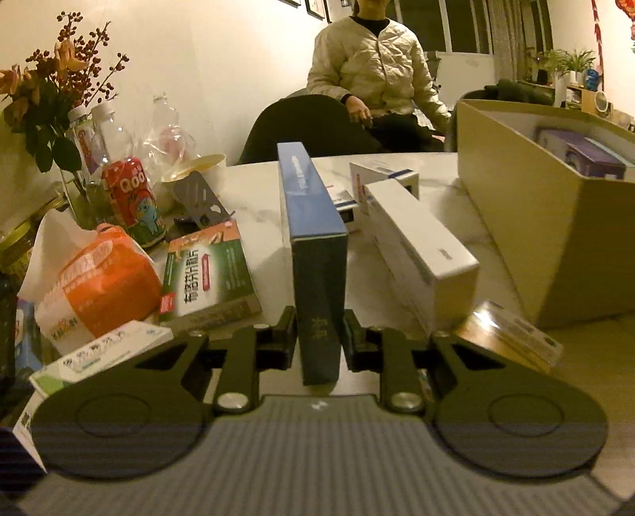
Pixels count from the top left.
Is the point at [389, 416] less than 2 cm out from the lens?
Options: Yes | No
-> No
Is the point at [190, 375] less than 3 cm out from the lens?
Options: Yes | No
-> No
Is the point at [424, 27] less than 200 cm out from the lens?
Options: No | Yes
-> No
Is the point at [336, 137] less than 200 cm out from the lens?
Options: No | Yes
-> Yes
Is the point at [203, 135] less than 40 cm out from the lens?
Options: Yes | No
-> No
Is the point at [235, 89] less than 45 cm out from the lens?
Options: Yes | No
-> No
